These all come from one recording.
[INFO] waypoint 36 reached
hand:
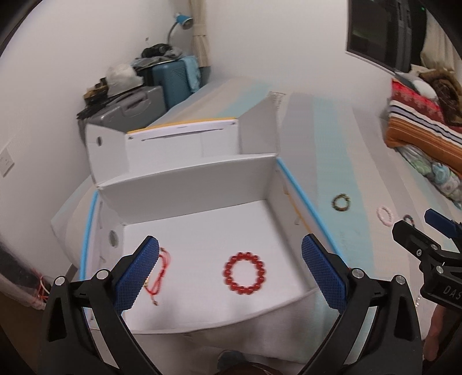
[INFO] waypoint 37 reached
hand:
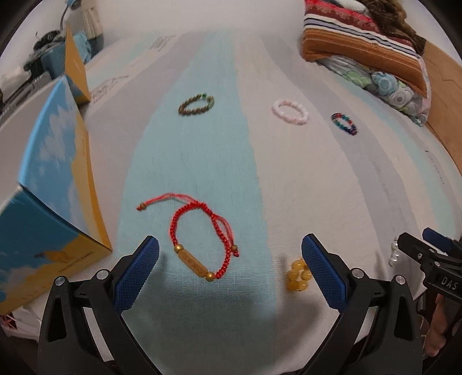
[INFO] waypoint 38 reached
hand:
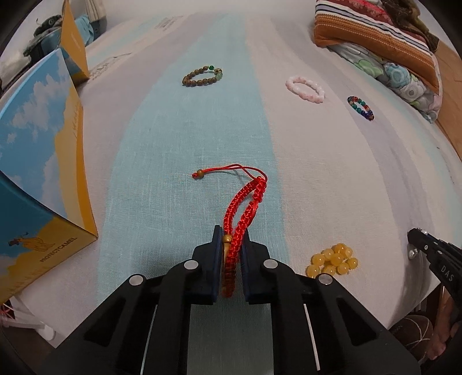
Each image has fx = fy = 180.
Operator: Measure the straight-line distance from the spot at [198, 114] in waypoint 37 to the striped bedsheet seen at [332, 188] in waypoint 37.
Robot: It's about 217 millimetres.
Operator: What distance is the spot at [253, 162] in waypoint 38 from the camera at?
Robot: Approximately 151 millimetres.
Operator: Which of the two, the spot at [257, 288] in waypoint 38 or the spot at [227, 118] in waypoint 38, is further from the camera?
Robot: The spot at [227, 118] in waypoint 38 is further away.
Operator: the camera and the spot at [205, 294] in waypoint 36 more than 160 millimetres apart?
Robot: Yes.
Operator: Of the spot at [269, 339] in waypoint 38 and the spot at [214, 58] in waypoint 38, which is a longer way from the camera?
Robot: The spot at [214, 58] in waypoint 38 is further away.
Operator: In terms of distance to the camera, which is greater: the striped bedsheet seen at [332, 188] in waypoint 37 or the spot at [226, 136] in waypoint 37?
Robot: The more distant is the spot at [226, 136] in waypoint 37.
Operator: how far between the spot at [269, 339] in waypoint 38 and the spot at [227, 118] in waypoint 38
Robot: About 202 millimetres, straight-line.
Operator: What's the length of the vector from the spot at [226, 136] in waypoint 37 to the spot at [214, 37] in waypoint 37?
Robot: Roughly 852 millimetres.
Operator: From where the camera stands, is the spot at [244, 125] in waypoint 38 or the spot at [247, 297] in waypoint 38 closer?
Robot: The spot at [247, 297] in waypoint 38 is closer.
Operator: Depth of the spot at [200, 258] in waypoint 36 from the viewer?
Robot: Depth: 300 millimetres.
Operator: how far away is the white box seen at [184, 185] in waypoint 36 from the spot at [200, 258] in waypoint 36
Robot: Around 135 millimetres.
